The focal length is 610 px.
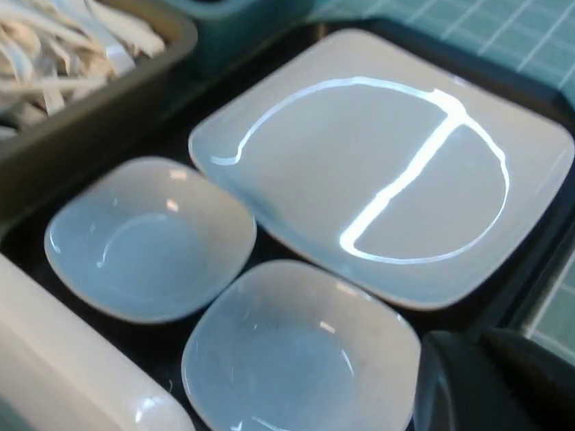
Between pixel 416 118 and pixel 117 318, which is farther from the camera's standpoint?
pixel 416 118

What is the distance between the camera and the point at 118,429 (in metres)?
0.210

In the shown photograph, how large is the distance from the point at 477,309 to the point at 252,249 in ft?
0.509

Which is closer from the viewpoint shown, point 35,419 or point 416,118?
point 35,419

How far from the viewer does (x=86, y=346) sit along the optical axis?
22.3cm

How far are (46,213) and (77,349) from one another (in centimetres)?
22.5

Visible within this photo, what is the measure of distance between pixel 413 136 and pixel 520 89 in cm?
10.2

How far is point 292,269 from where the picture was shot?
39.1 centimetres

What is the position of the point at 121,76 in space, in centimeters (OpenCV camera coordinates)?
(-11.4, -9.6, 41.6)

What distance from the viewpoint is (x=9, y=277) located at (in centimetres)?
23.9

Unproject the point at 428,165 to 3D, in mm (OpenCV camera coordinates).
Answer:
(110, -40, 500)

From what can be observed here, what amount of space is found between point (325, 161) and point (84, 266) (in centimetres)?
20.5

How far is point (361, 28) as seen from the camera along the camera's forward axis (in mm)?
592

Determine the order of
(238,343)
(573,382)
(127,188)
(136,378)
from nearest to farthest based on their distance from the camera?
(573,382)
(136,378)
(238,343)
(127,188)

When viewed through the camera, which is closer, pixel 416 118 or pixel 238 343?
pixel 238 343

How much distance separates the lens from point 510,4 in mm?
694

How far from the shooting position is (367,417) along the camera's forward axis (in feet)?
1.139

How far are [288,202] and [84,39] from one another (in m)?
0.198

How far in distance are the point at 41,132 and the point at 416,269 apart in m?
0.260

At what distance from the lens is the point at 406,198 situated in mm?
475

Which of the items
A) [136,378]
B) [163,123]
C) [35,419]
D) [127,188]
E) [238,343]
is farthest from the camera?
[163,123]

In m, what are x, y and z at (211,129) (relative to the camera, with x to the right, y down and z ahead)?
(-0.060, -0.068, 0.485)

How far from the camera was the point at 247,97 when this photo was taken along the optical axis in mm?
519
